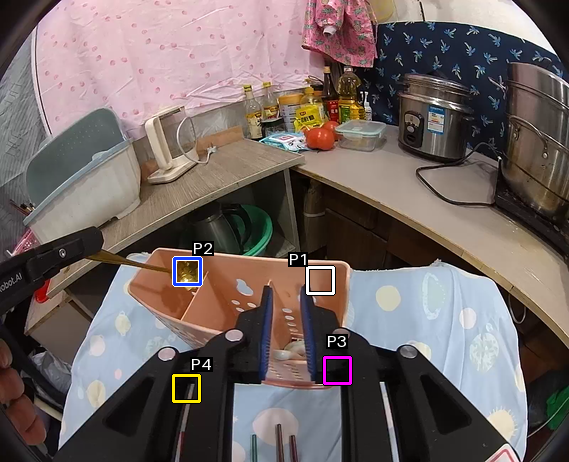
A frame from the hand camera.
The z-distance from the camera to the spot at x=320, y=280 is 16 cm.
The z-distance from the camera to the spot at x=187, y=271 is 20 cm.
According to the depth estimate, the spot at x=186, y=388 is 6 cm from the camera.
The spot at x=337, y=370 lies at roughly 7 cm from the camera.
